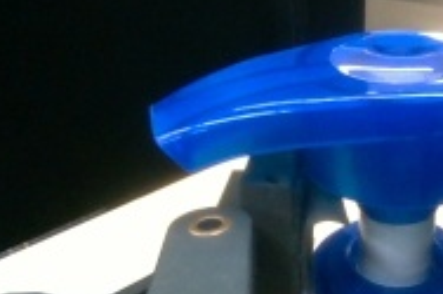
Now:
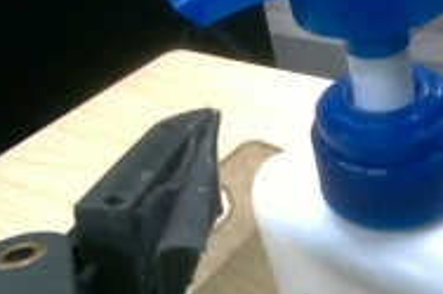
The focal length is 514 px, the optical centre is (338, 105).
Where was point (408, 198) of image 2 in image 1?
moved
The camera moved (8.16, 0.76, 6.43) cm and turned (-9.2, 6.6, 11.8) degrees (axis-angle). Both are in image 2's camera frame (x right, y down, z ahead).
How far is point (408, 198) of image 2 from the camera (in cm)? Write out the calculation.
Match in image 1: it moved, so can't triangulate
Depth by eye ≈ 10.9 cm
